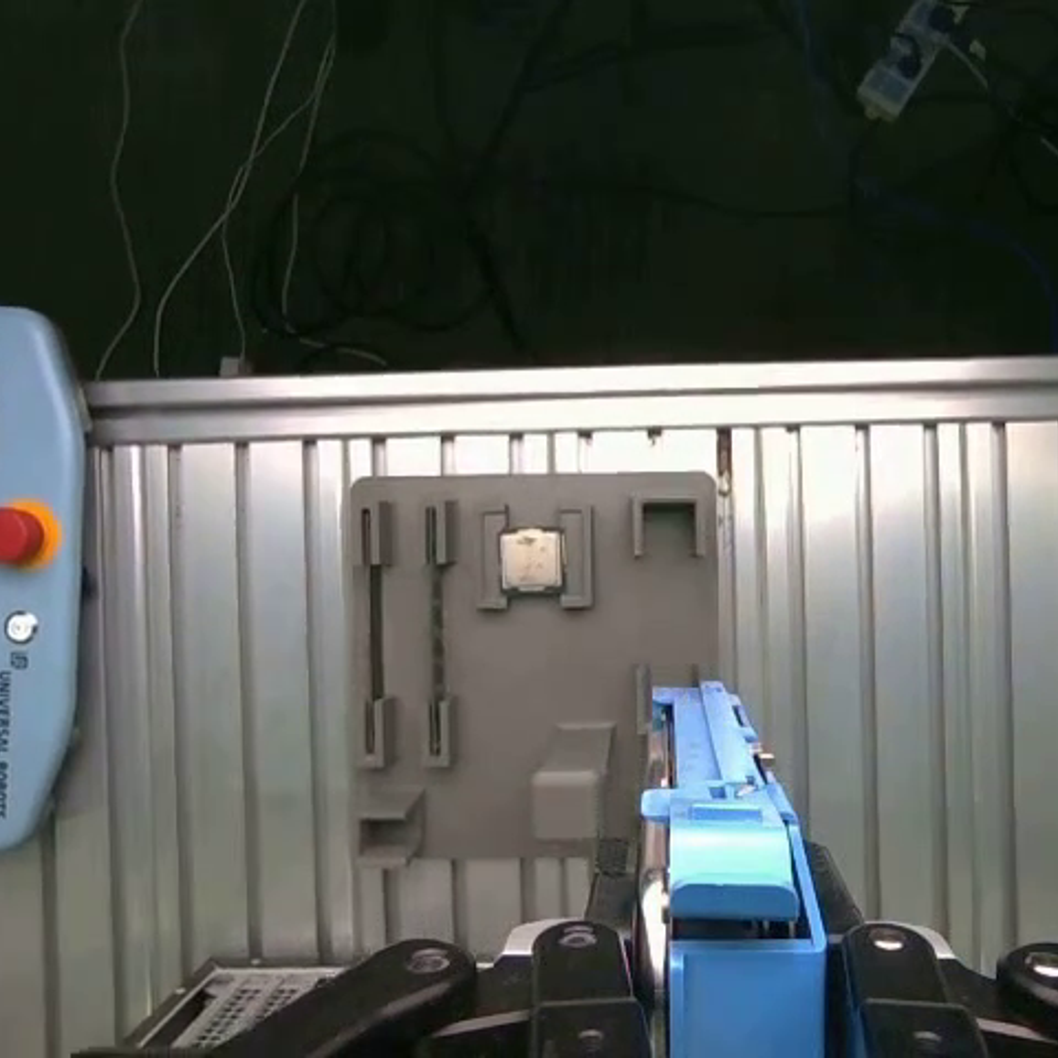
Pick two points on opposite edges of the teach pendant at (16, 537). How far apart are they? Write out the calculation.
True span ≈ 29.1 cm
Opposite edges: (16, 309), (16, 845)
Span in the image = 845 - 309 = 536 px
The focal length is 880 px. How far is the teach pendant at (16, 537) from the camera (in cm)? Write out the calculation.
Distance = focal length × true span / span in the image = 880 × 29.1 / 536 = 47.8 cm
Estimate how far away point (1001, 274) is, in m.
1.350
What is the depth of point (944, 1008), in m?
0.092
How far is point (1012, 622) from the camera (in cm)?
50.6
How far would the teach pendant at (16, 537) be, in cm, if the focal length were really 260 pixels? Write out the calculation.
Distance = focal length × true span / span in the image = 260 × 29.1 / 536 = 14.1 cm
